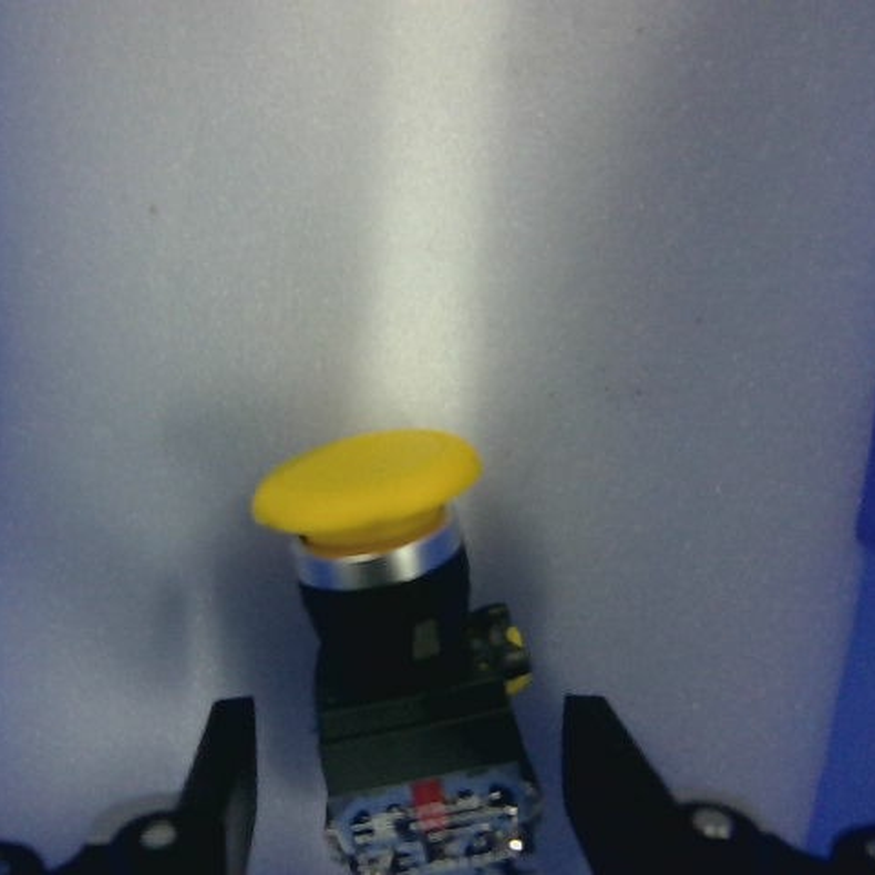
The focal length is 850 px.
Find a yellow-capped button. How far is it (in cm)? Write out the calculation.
Location: (365, 493)
Edge pixels: (259, 522), (477, 462)
Size in pixels = sqrt((477 - 259)**2 + (522 - 462)**2) = 226 px
Real size ~ 4.0 cm
Distance = focal length * real size / size in pixels = 850 * 4.0 / 226 = 15.0 cm
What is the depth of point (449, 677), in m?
0.14
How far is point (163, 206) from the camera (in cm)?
15.7
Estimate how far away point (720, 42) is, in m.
0.15
